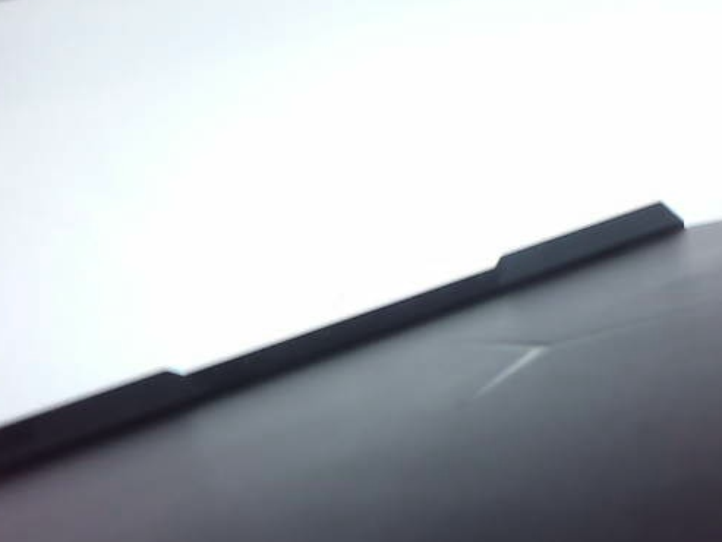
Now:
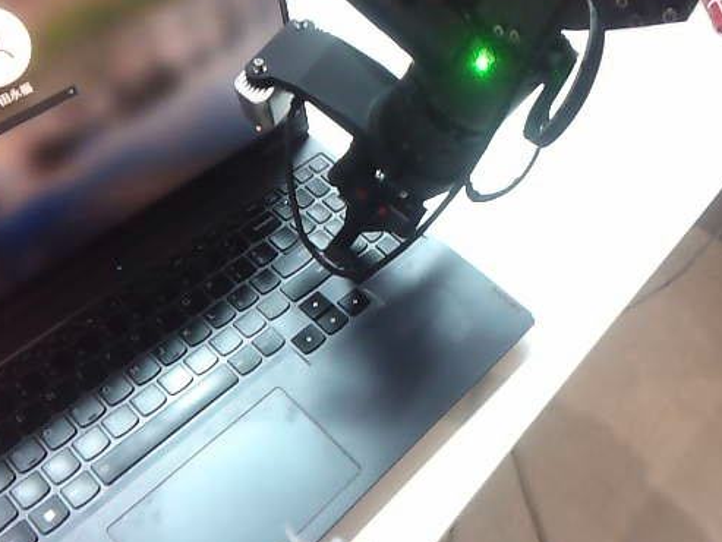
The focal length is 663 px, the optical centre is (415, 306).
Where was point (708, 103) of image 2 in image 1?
out of view
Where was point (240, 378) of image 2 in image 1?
out of view
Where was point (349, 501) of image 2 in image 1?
out of view
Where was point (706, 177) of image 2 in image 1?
out of view
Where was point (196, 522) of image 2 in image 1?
out of view
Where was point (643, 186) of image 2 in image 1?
out of view
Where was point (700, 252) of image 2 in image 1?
out of view
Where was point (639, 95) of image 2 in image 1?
out of view
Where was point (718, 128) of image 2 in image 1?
out of view
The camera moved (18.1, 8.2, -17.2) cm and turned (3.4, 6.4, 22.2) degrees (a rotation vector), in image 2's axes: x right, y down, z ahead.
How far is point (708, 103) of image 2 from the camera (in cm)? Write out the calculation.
Match in image 1: out of view, so can't triangulate
Depth by eye ≈ 62.2 cm
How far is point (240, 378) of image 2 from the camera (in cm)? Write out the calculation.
Match in image 1: out of view, so can't triangulate
Depth by eye ≈ 41.7 cm
